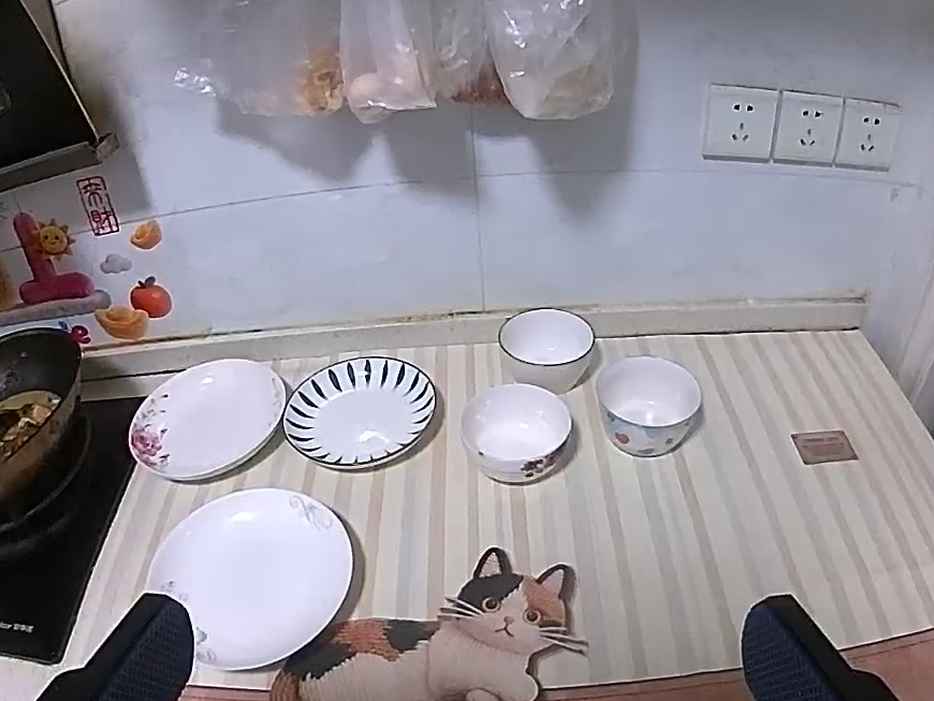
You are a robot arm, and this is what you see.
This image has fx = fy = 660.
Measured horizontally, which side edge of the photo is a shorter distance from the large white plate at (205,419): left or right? left
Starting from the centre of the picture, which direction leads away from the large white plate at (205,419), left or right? right
